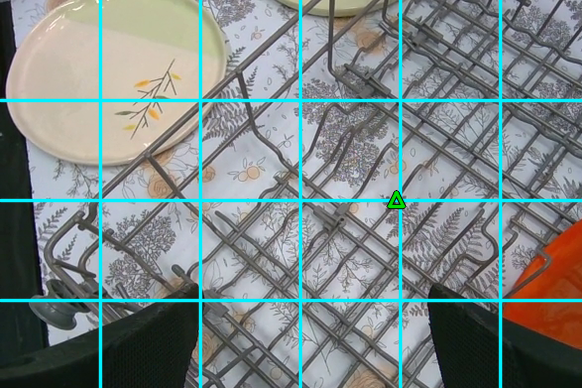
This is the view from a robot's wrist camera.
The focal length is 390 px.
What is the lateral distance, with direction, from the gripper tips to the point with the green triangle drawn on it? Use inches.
2.7 inches to the right
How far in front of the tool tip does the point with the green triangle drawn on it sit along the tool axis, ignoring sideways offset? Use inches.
Approximately 6.4 inches
